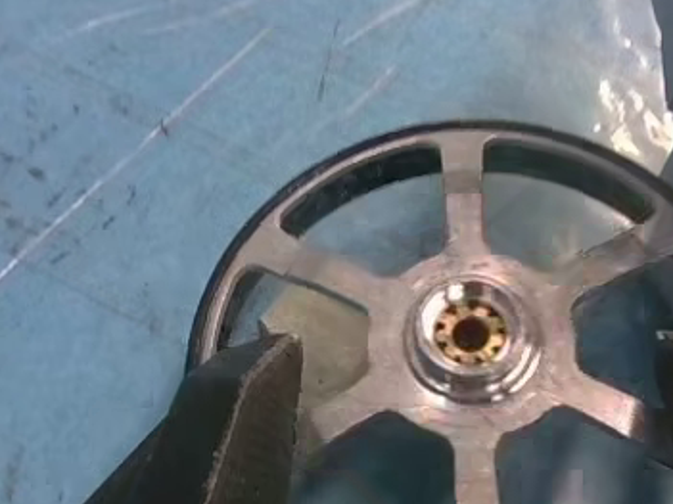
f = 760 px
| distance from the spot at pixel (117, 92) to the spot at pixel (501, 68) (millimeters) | 90 |
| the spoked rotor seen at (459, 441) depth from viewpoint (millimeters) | 109 |
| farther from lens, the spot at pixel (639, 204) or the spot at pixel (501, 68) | spot at pixel (501, 68) |
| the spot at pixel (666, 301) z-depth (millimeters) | 131 |
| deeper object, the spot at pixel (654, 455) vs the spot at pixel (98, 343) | spot at pixel (98, 343) |
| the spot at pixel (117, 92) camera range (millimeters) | 175 |
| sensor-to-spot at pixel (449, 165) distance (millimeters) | 132 |
